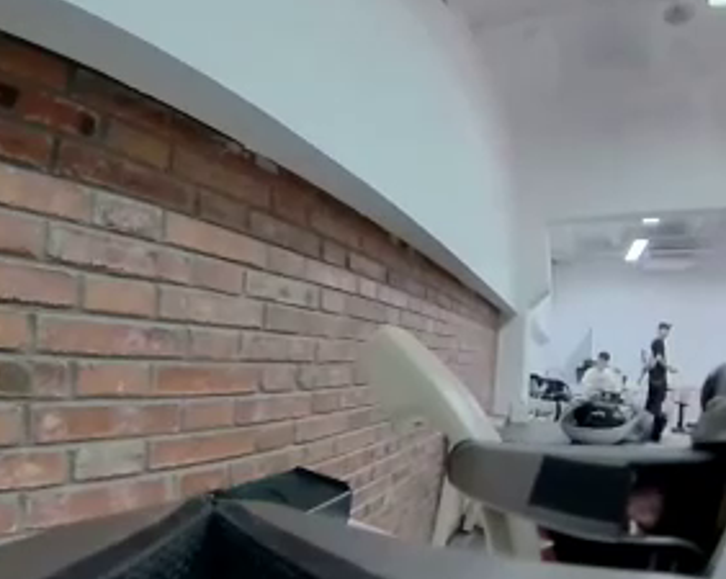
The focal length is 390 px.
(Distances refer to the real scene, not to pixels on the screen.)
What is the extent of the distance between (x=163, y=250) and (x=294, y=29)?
463 mm

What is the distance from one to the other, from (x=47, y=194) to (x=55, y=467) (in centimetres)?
35.8

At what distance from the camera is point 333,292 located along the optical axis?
95.0 centimetres

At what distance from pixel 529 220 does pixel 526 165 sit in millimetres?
464

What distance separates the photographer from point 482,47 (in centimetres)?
269.0

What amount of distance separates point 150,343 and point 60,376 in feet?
0.47

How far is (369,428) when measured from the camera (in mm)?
1121

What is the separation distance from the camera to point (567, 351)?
20.457 feet

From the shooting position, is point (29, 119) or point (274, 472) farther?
point (274, 472)

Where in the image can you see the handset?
[431, 395]

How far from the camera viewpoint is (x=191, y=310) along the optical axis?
567mm

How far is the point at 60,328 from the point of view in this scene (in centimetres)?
37.3

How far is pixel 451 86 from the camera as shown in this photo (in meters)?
1.61

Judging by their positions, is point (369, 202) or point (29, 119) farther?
point (369, 202)

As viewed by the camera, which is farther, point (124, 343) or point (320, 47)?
point (320, 47)

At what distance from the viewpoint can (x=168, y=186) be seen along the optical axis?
535mm

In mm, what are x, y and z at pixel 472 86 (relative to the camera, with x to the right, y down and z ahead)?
(619, -1044, 2033)

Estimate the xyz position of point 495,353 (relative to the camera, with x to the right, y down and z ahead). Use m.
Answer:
(0.969, 0.451, 2.944)
